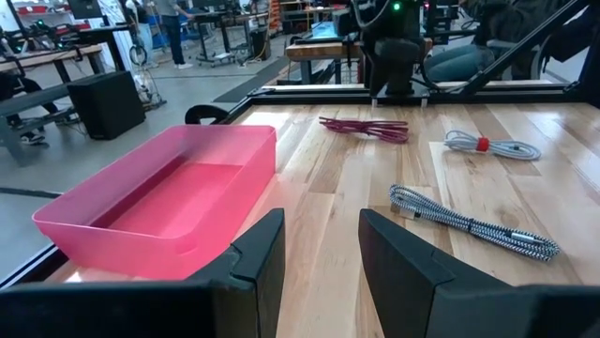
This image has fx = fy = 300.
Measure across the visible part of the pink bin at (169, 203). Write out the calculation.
True span: about 27.2 cm
Edges: (77, 265), (275, 140)
Span in pixels = sqrt((275 - 77)^2 + (265 - 140)^2) = 234 px
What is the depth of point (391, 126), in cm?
54.5
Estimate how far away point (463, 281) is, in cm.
6.1
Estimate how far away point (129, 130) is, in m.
3.16
